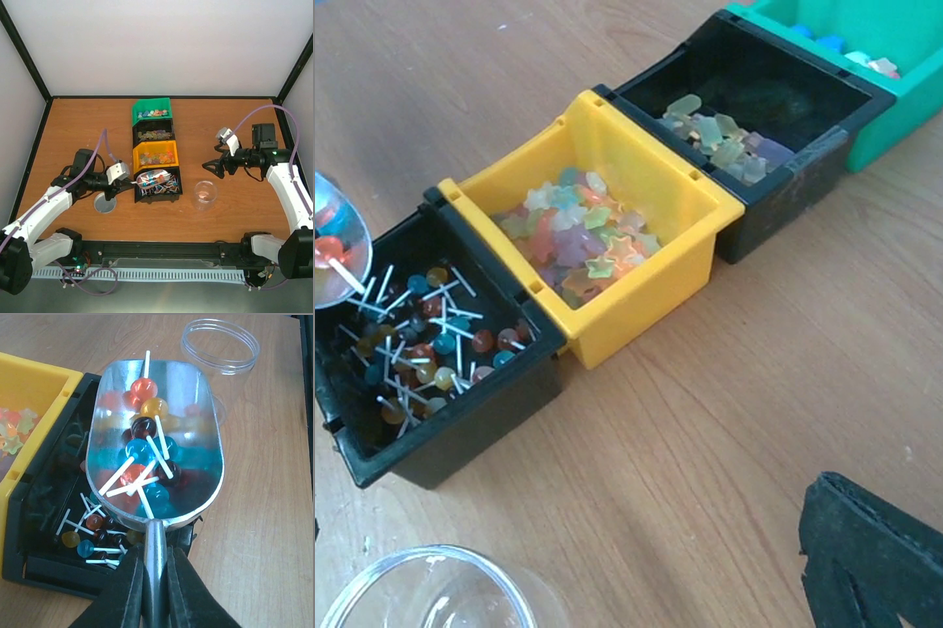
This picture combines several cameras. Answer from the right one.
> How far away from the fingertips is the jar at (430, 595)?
~9.0 in
